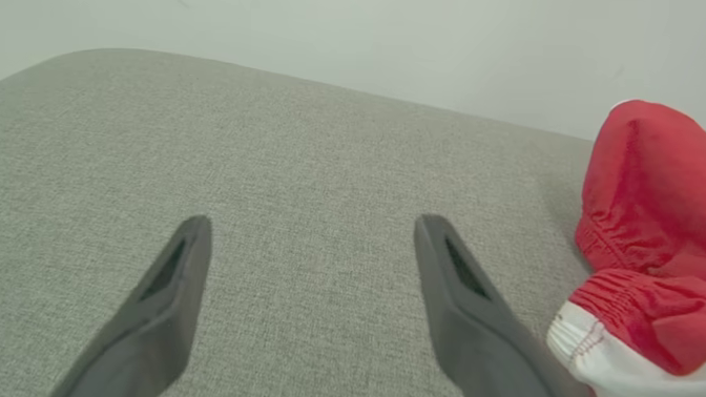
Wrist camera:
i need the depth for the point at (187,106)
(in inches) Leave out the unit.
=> 13.8
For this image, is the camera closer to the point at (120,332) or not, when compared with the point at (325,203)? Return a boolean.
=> true
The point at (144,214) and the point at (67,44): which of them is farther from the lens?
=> point at (67,44)
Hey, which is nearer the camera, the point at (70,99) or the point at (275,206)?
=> point at (275,206)
